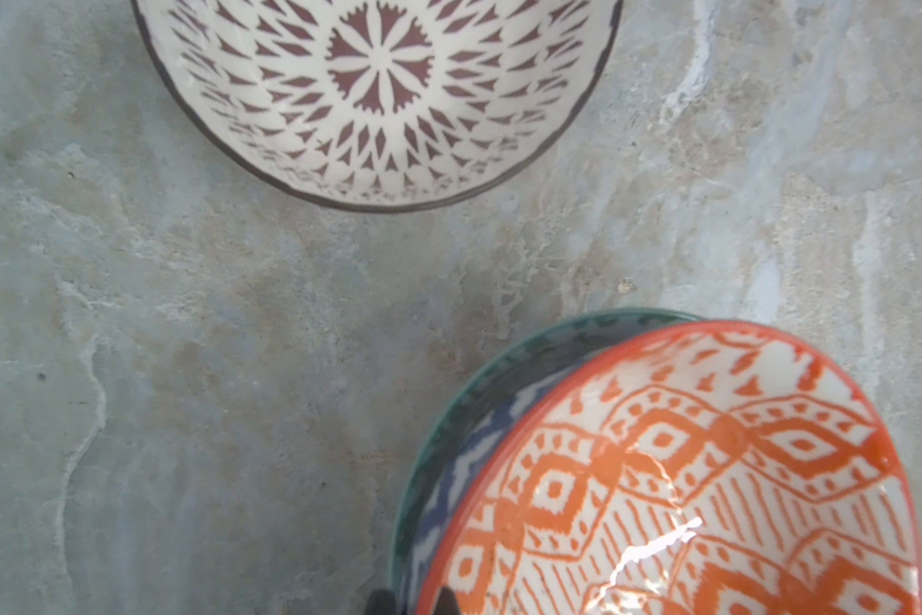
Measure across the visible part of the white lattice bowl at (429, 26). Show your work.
Physical size ≈ 10.9 cm
Edge pixels: (140, 26), (615, 26)
Size in pixels = 615 - 140 = 475 px
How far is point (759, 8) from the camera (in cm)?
18.8
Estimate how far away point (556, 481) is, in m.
0.135
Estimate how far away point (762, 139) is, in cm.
18.7
